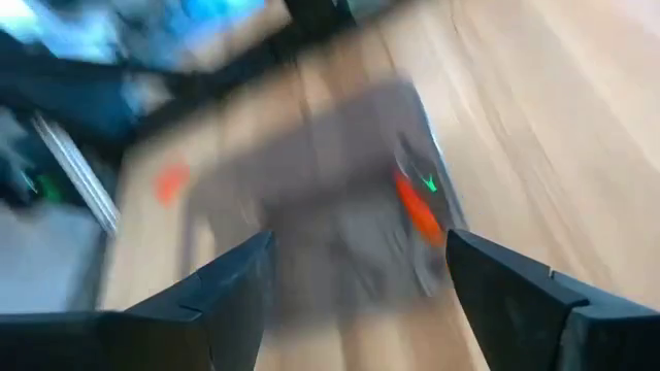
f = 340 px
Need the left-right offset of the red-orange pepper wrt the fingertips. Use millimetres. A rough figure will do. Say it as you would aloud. right forty-eight millimetres
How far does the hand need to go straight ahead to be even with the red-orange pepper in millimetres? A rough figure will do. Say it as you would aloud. one hundred thirty-five millimetres
